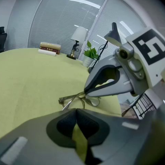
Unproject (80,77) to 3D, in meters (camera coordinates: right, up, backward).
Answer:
(-0.013, 0.023, -0.260)

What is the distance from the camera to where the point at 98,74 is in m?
0.126

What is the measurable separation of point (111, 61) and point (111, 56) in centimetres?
1.4

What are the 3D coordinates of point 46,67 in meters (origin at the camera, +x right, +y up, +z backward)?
(-0.167, 0.073, -0.202)

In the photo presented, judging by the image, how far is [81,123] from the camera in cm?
8.0

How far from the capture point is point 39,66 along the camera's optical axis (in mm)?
180

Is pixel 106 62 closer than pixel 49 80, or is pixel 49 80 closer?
pixel 106 62

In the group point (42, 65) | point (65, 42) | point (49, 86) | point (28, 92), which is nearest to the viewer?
point (28, 92)

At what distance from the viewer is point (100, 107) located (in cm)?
16.1

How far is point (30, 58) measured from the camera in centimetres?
19.7

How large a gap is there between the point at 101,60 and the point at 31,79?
0.212 meters

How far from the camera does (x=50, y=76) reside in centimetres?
16.9

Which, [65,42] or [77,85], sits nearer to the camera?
[77,85]

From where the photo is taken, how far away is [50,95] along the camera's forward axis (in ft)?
0.371

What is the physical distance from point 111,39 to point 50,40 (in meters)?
0.881

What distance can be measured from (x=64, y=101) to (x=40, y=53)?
45.7 centimetres

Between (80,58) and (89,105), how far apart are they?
827 mm

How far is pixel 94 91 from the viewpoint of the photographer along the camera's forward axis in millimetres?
122

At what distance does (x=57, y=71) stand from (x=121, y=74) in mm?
227

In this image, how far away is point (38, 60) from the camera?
218mm

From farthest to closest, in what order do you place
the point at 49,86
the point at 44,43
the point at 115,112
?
the point at 44,43, the point at 115,112, the point at 49,86

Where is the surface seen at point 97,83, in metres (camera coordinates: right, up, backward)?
(0.040, -0.004, -0.143)

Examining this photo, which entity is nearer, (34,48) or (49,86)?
(49,86)
